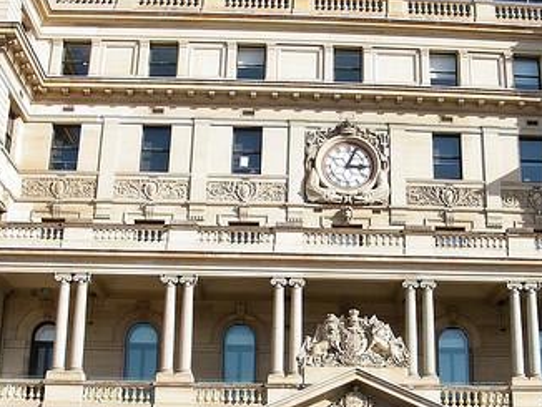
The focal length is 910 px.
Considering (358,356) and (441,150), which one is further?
(441,150)

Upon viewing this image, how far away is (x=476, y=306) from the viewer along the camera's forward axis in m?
34.1

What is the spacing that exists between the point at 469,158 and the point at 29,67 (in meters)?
17.2

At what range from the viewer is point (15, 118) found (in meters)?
35.8

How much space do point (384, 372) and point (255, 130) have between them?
11804mm

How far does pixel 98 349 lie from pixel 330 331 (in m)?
9.13

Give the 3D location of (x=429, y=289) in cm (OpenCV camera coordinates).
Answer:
(550, 299, 3112)

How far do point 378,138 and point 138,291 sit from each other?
1099cm

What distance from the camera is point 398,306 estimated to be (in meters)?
33.8

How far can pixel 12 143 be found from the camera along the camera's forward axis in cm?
3540

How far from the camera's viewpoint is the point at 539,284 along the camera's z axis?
103 feet

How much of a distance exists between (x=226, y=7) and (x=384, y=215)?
11.0m

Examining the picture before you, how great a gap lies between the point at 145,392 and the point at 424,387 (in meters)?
9.36

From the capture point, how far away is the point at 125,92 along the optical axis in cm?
3669

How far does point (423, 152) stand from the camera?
35.9 m

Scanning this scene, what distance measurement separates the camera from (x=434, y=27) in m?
37.6

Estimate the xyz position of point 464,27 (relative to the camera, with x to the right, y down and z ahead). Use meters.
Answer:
(7.98, -7.24, 37.49)

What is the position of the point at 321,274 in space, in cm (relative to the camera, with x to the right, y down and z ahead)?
(175, 247, 3130)

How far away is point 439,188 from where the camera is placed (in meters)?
35.4

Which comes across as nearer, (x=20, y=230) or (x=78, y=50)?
(x=20, y=230)
